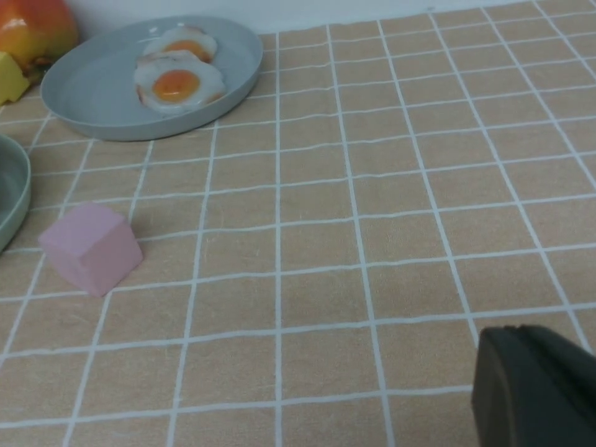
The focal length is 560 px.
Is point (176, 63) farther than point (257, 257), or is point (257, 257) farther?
point (176, 63)

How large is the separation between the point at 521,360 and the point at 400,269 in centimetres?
21.2

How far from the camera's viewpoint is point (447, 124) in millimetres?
403

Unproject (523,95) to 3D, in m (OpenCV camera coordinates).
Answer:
(0.166, -0.094, 0.420)

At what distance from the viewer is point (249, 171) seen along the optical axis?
1.275ft

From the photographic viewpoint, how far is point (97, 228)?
0.999 ft

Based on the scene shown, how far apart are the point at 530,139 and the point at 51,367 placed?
0.323m

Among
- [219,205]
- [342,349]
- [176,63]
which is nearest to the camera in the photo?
[342,349]

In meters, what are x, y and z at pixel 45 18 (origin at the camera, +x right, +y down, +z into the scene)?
(-0.212, -0.172, 0.476)

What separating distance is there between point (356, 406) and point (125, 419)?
107mm

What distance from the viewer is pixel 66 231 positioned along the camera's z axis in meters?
0.305

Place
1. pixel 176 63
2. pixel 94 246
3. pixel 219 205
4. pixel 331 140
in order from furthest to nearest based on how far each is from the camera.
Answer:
pixel 176 63
pixel 331 140
pixel 219 205
pixel 94 246

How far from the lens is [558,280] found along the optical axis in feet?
0.954

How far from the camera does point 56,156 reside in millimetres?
429

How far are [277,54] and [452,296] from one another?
0.309 meters

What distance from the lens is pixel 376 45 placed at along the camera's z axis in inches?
19.82

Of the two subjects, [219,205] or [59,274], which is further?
[219,205]

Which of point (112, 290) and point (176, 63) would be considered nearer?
point (112, 290)

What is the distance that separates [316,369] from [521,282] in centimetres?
11.6

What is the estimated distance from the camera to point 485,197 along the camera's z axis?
34.2 cm

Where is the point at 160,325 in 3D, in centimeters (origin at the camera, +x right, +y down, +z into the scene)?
(-7.3, 5.4, 29.8)

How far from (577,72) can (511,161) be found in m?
0.125

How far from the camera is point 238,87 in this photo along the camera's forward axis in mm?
434
